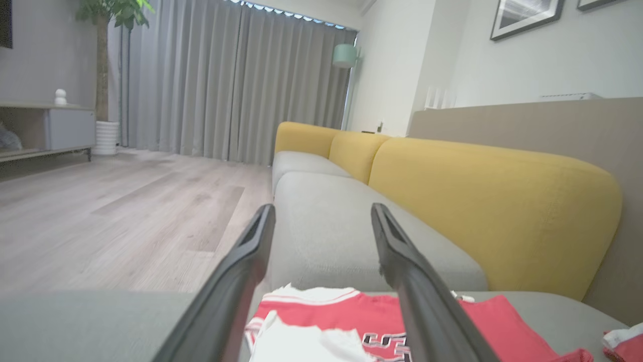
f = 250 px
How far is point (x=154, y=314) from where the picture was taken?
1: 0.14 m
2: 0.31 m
2
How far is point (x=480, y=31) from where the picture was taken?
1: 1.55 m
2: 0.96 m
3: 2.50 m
1
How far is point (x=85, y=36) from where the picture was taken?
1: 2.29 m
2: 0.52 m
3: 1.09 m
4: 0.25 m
1
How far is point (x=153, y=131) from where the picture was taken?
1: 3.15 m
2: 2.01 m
1
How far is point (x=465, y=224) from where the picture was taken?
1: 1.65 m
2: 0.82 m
2
